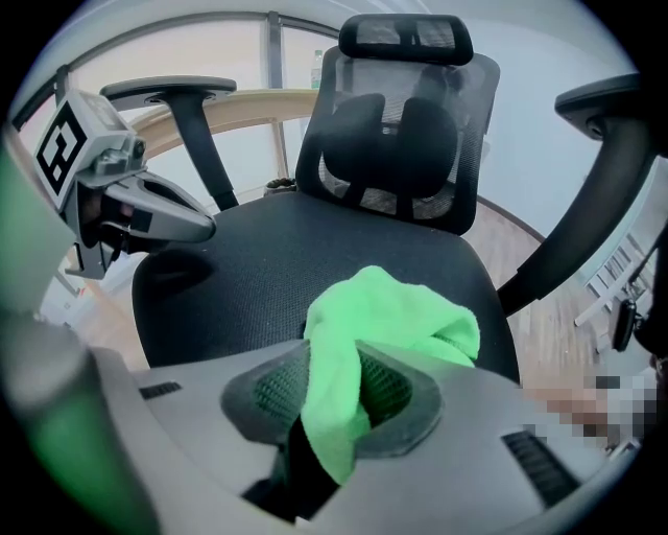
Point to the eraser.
This image doesn't seem to have an eraser in it.

